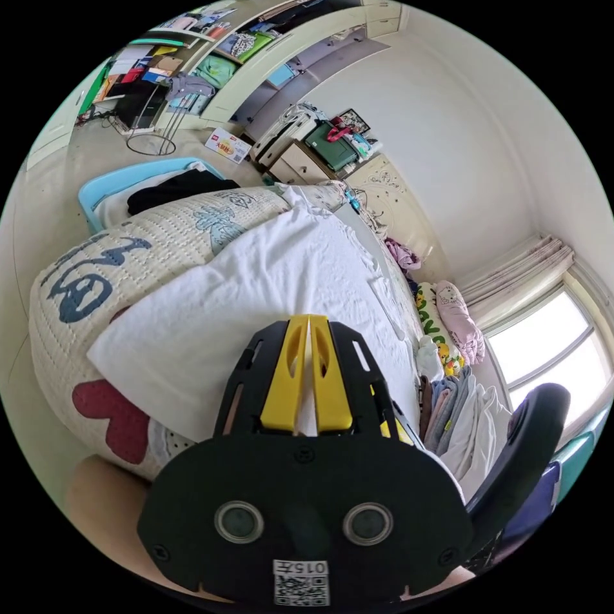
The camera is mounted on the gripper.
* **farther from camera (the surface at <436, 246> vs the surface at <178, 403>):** the surface at <436, 246>
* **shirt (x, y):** <275, 280>
